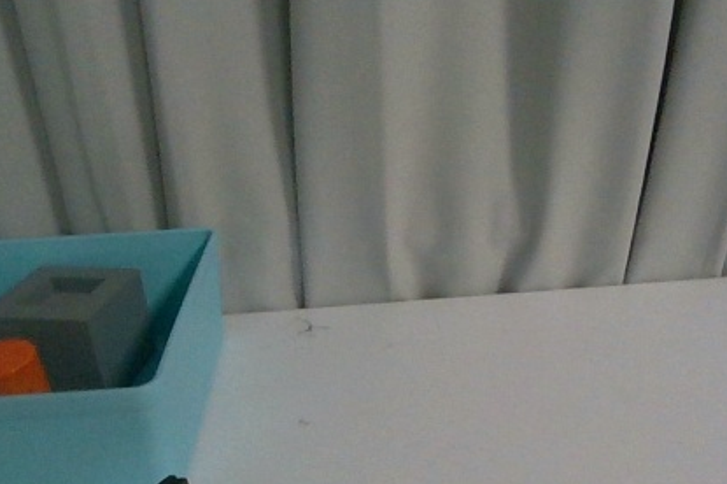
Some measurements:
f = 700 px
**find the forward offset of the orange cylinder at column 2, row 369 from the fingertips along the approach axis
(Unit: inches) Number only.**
12.1

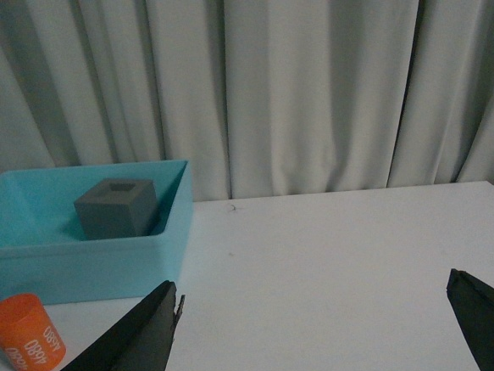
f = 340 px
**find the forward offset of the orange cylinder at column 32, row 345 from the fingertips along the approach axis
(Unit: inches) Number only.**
6.0

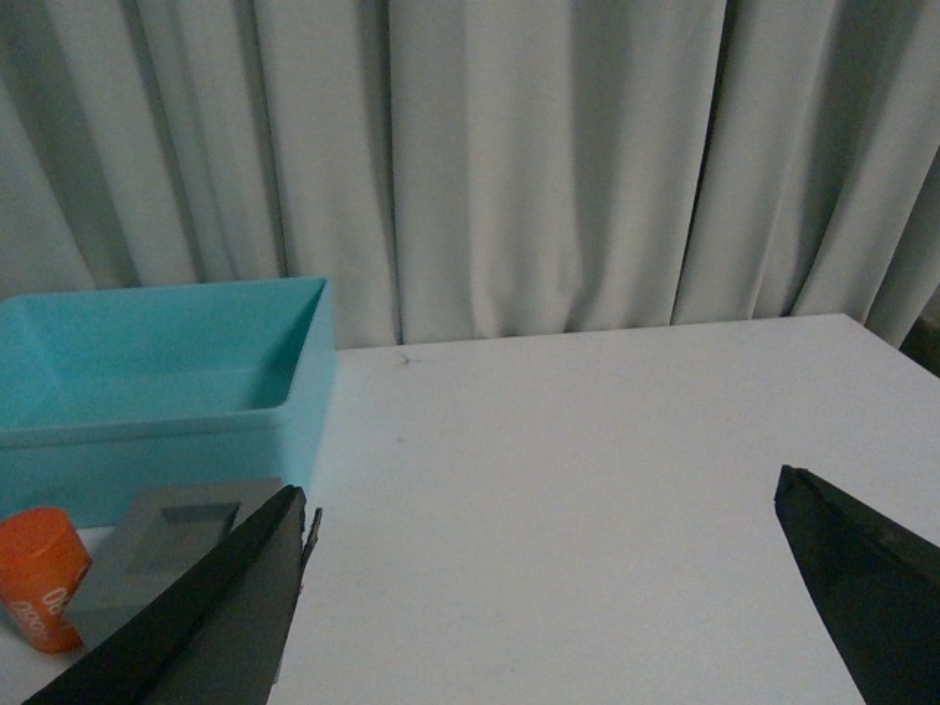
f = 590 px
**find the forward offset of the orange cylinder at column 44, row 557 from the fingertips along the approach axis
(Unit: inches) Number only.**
6.2

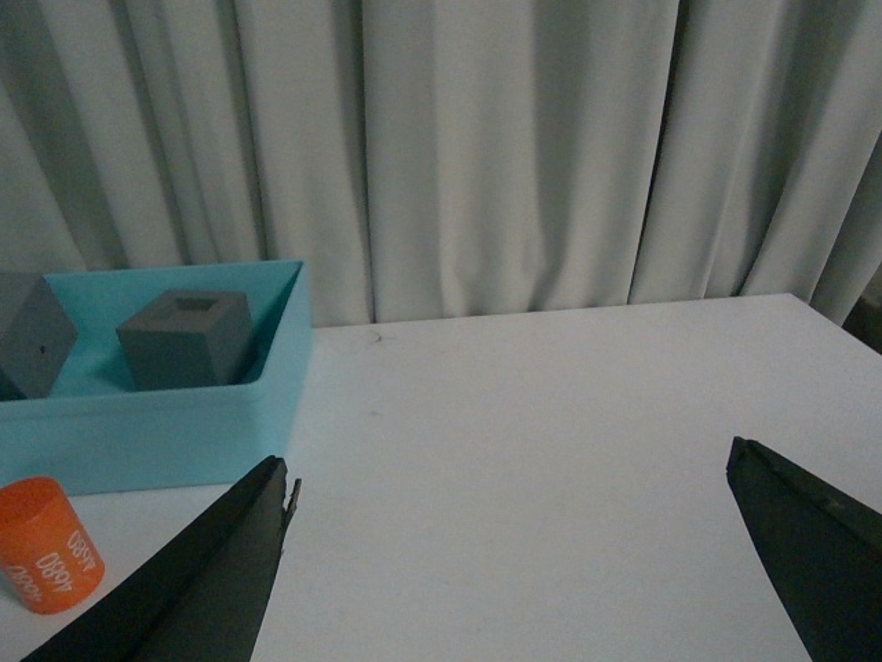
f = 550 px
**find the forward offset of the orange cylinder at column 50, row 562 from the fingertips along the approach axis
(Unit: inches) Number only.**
5.9

